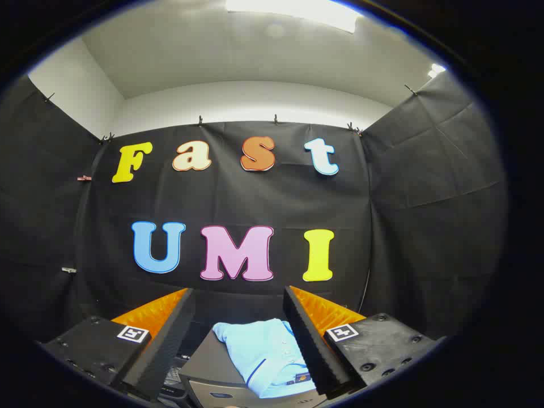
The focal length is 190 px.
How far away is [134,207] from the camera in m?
0.868

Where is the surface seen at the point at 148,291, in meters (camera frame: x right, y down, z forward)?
(-0.646, 0.548, 0.732)

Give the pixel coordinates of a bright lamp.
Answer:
(293, 11)

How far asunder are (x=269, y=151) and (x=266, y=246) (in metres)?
0.641

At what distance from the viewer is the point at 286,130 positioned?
116.1 centimetres

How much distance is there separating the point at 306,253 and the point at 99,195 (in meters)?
1.379

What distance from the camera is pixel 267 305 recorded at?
0.802 metres

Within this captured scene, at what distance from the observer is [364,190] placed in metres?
1.085

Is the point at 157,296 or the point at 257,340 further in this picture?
the point at 157,296

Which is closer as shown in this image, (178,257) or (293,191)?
(178,257)

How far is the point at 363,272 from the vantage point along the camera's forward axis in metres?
0.930

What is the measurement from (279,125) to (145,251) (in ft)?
4.049

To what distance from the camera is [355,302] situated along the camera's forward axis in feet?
2.832

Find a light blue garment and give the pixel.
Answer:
(265, 354)

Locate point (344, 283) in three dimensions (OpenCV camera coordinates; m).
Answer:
(0.425, 0.490, 0.894)

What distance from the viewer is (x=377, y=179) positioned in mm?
1051

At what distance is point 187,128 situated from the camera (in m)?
1.107

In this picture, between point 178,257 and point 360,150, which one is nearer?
point 178,257

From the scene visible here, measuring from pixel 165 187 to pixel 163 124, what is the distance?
0.756 meters
